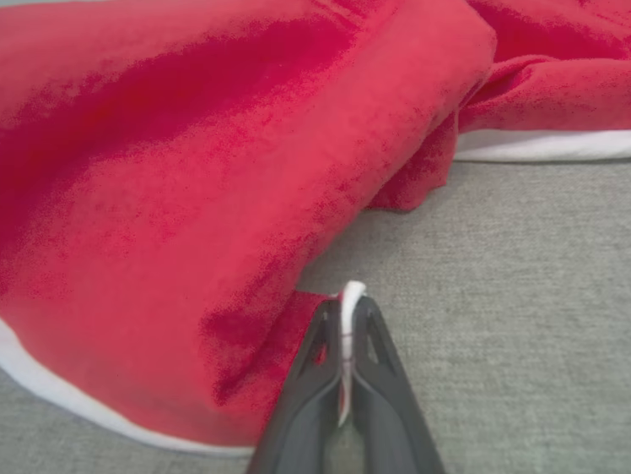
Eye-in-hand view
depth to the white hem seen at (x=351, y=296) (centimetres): 9
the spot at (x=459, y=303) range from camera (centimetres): 10
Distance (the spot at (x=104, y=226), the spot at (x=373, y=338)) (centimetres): 8
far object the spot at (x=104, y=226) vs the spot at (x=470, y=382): spot at (x=104, y=226)
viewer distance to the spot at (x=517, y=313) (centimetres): 10
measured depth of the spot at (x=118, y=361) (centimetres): 10
